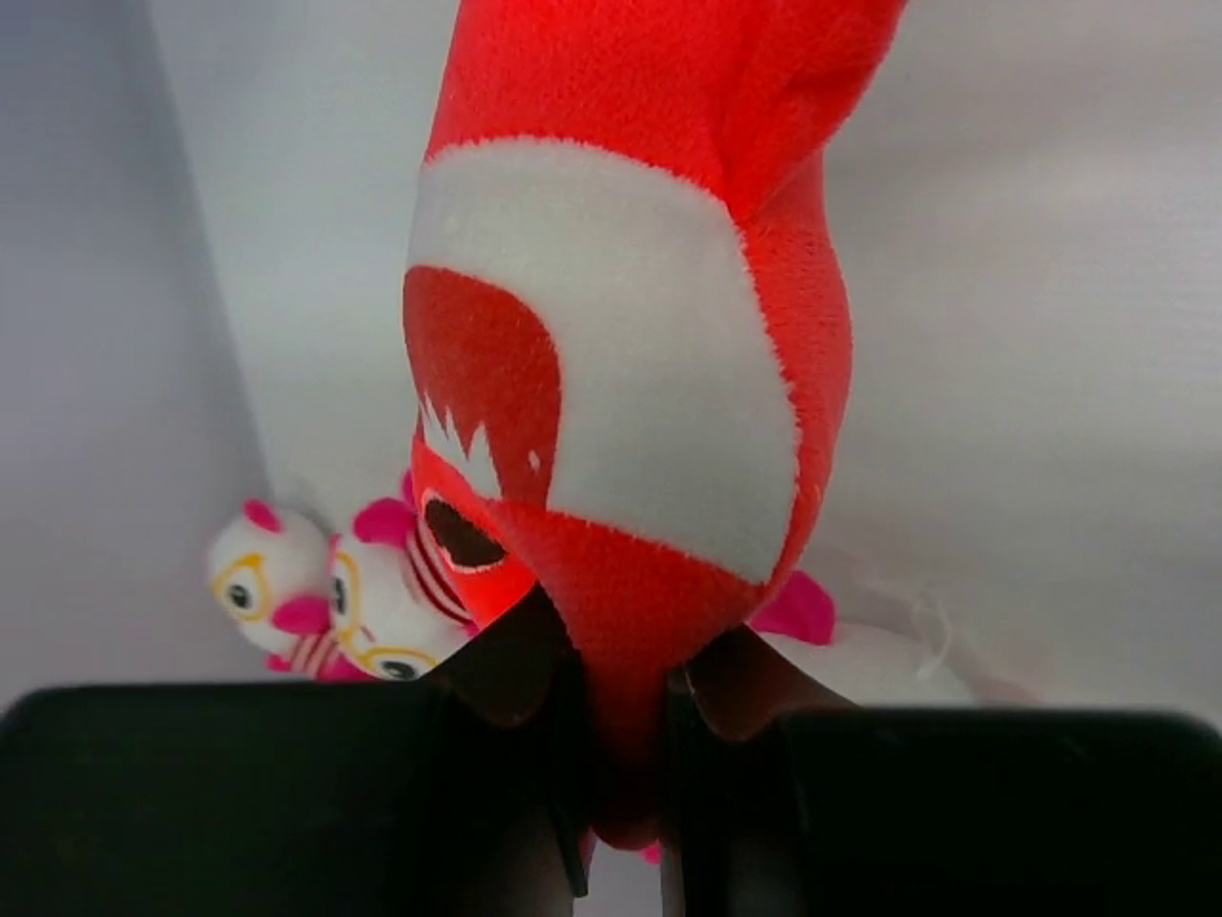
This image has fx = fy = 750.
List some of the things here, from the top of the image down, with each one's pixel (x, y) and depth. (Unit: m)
1. white pink plush toy: [268, 570], 0.548 m
2. white pink plush toy: [394, 612], 0.444 m

